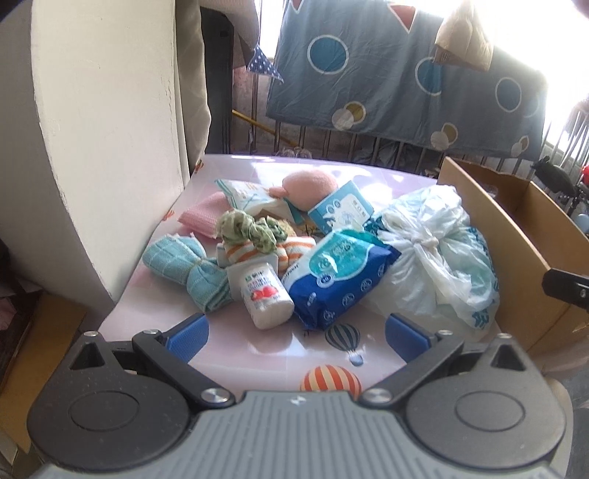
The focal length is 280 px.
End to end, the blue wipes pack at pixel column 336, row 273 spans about 131 millimeters.
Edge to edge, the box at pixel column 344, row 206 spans 56 millimeters.
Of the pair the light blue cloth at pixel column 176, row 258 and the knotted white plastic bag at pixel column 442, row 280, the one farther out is the light blue cloth.
